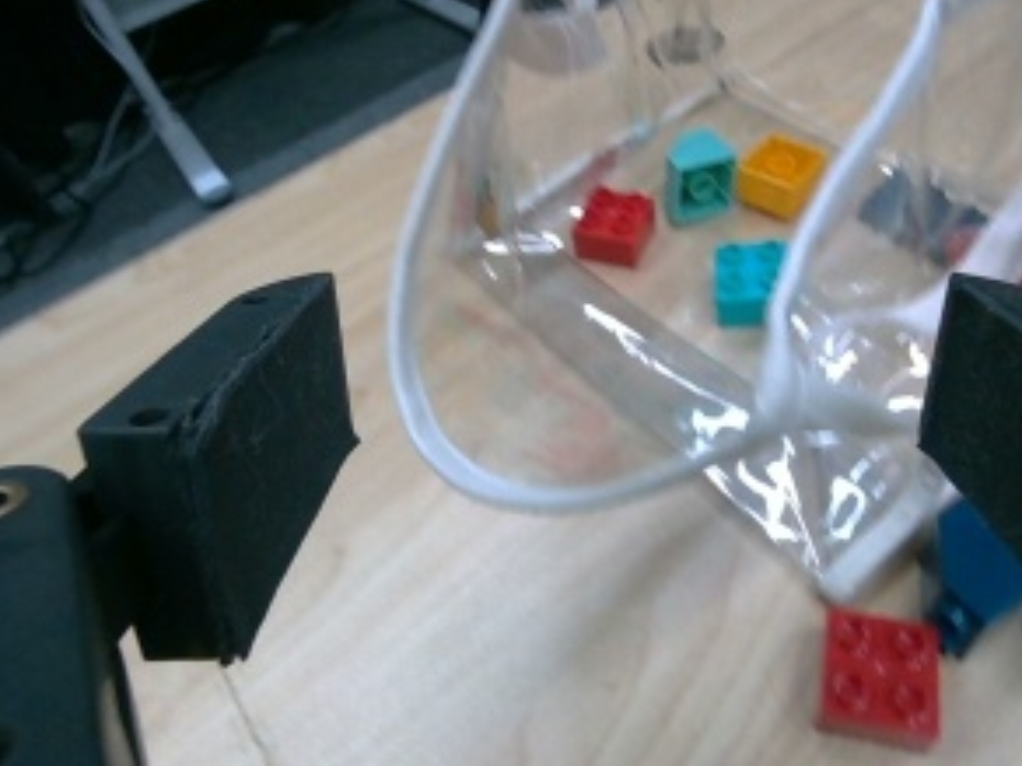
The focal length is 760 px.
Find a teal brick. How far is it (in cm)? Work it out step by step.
Location: (701, 159)
Endpoints: (700, 131), (700, 218)
Span in the image = 218 - 131 = 87 px
Real span ≈ 4.2 cm
Distance = focal length × real span / span in the image = 760 × 4.2 / 87 = 36.7 cm
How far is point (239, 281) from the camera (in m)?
0.399
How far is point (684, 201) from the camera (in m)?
0.382
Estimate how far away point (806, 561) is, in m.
0.258
